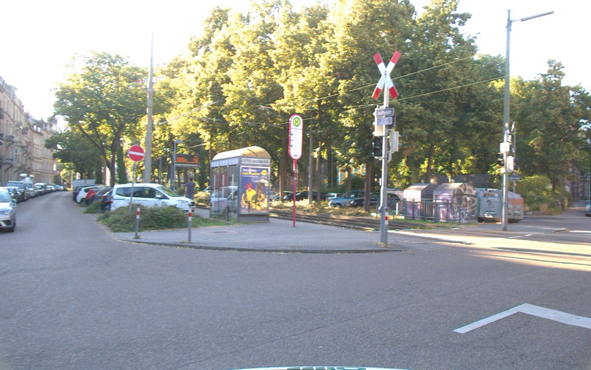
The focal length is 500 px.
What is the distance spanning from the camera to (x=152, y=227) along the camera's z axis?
1751cm

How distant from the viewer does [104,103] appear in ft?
131

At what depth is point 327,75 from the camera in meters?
28.5

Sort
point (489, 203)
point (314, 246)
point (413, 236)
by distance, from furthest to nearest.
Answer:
point (489, 203)
point (413, 236)
point (314, 246)

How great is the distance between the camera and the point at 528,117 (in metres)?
45.5

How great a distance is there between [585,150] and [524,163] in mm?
8484

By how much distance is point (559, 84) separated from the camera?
146 feet

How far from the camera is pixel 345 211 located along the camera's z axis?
98.7ft

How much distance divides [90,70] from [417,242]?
34515 mm

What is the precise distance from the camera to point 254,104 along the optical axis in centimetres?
3680

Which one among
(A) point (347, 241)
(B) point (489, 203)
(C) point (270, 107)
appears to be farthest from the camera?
(C) point (270, 107)

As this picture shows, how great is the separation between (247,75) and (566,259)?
30.5m

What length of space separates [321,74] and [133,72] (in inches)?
720

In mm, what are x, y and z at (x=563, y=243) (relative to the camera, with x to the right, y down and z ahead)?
(7598, 1691, 14370)

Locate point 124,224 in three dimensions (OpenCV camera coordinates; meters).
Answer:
(-6.21, 1.43, 17.54)

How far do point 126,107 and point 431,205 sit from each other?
25008 millimetres

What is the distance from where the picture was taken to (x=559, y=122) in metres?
44.2

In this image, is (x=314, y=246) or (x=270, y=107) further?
(x=270, y=107)

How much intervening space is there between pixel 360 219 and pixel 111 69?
916 inches

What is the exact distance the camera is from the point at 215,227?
18261mm

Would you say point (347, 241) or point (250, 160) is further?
point (250, 160)

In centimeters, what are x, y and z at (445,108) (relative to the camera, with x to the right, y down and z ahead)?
(828, -398, 2829)

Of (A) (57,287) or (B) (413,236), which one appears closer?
(A) (57,287)
